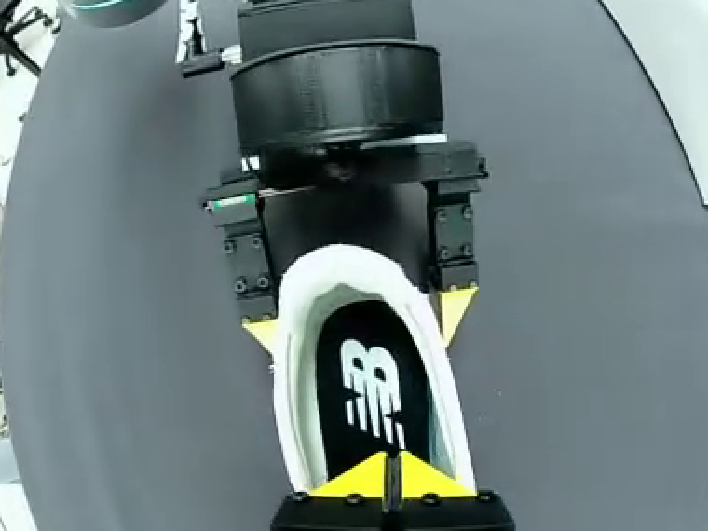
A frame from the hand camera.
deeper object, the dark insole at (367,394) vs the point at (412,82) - The dark insole at (367,394)
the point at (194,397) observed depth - 239 millimetres
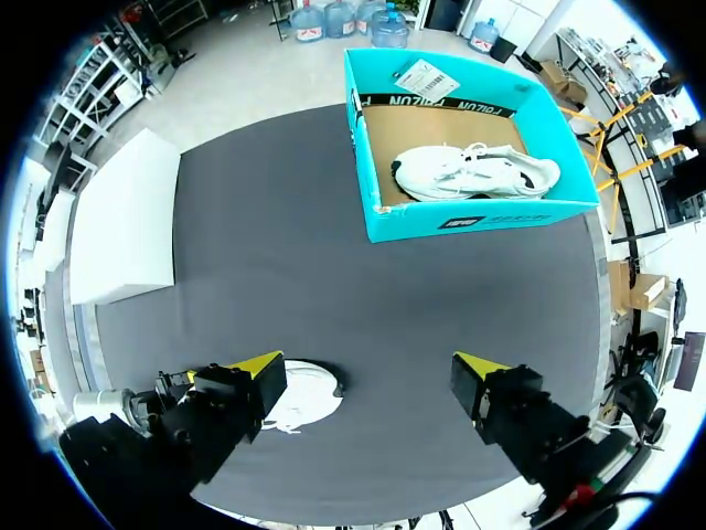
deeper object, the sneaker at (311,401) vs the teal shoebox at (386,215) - The sneaker
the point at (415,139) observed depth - 380 millimetres
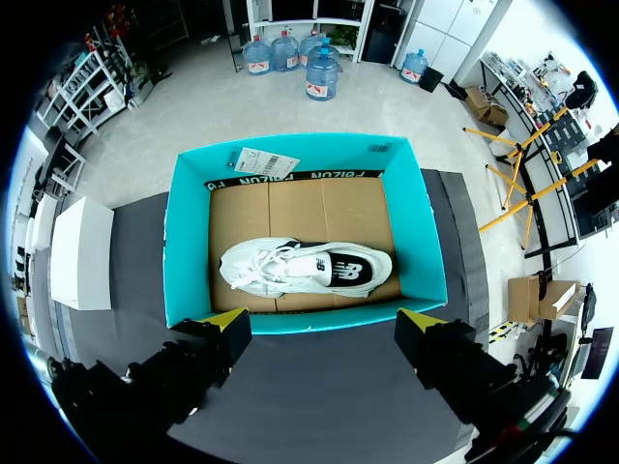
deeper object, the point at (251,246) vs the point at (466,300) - The point at (466,300)
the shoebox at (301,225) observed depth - 408 millimetres
